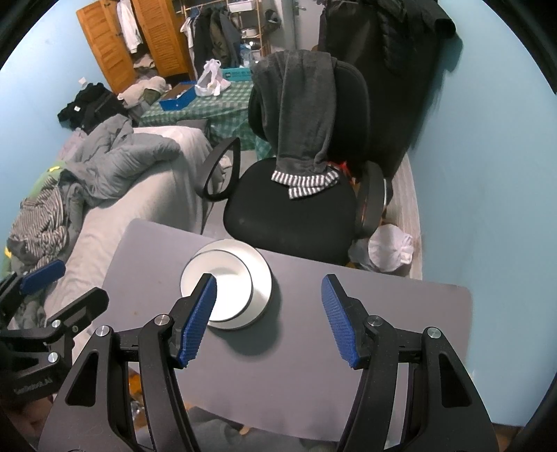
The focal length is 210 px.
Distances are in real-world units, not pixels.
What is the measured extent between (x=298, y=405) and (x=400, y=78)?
1.026 m

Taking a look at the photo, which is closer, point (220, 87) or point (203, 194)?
point (203, 194)

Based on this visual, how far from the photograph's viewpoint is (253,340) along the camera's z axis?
35.3 cm

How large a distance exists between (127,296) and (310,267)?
42.4 centimetres

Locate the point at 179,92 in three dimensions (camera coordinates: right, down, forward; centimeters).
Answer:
(-68.6, -100.1, 130.1)

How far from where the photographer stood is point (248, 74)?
145.6 centimetres

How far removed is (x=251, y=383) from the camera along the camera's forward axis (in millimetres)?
312

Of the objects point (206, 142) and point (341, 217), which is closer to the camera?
point (341, 217)

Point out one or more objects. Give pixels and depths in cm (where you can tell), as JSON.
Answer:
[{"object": "white bag", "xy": [390, 250], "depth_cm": 71.7}, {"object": "blue wall", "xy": [487, 173]}]

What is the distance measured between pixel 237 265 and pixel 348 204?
0.531 metres

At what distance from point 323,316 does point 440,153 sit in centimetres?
68.3

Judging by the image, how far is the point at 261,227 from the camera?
69.8 centimetres

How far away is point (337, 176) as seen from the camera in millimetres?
725

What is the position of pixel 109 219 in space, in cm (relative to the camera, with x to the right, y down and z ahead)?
(-75.5, -2.2, 80.8)

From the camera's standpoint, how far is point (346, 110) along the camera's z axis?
0.572m

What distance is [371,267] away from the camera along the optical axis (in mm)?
786

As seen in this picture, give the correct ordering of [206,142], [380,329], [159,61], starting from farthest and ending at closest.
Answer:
1. [159,61]
2. [206,142]
3. [380,329]

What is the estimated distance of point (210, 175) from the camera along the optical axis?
642mm
